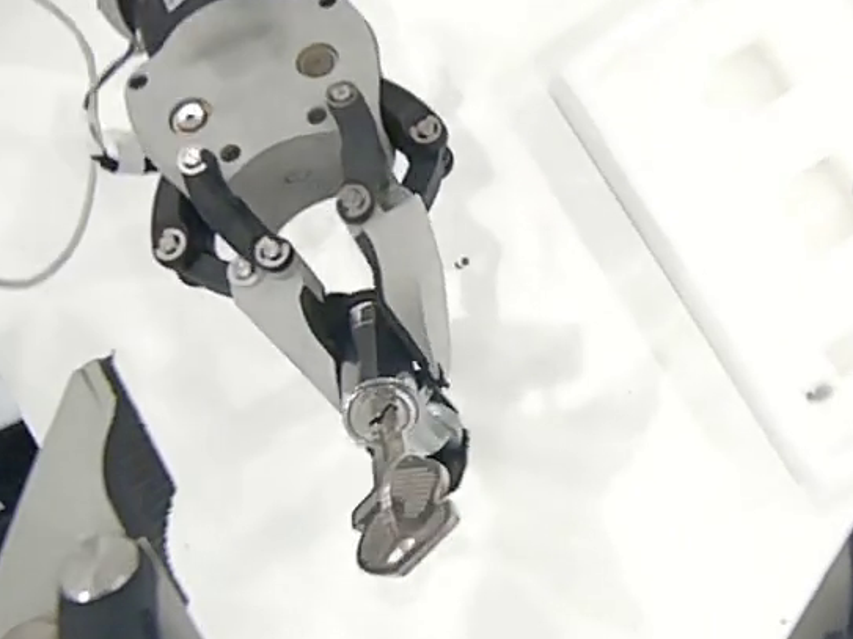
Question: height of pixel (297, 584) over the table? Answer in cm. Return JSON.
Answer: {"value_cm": 0.0}

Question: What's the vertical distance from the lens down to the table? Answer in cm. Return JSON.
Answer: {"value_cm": 48.4}

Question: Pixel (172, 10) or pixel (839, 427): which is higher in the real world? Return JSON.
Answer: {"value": "pixel (172, 10)"}

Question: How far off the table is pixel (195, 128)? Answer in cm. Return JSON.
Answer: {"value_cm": 27.4}

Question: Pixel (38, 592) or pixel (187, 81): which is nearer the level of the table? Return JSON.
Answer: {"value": "pixel (187, 81)"}

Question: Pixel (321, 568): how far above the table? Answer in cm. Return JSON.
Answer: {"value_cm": 0.0}

